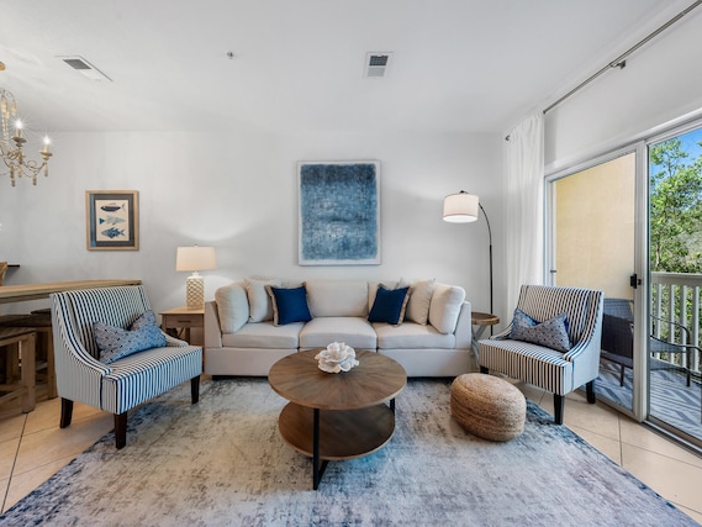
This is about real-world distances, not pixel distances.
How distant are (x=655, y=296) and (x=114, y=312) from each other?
3936 mm

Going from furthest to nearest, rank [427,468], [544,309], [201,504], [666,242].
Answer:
[544,309] → [666,242] → [427,468] → [201,504]

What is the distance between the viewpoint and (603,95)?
7.29 ft

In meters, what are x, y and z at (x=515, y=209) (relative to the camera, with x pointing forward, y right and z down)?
(3.10, 1.77, -0.59)

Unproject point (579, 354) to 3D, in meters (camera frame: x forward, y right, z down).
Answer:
(2.02, 1.58, 0.64)

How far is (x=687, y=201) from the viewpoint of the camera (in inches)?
74.8

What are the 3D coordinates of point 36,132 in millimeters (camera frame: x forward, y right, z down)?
(2984, -3641, -1509)

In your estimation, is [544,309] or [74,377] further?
[544,309]

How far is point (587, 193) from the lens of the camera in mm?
2547

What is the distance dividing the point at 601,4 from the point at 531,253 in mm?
1873

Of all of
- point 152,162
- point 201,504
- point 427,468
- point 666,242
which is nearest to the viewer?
point 201,504

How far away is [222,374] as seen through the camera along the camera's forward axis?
249 cm

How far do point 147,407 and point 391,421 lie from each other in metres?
1.83

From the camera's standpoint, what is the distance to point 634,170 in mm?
2105

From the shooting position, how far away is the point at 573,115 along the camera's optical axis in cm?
251

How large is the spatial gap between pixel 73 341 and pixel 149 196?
2116mm

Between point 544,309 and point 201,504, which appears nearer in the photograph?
point 201,504

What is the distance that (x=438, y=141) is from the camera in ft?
11.0

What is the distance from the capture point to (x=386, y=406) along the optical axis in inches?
74.6

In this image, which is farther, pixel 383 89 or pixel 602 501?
pixel 383 89

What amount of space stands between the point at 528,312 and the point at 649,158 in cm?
137

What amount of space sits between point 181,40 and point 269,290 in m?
2.09

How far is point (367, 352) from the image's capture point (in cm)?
202
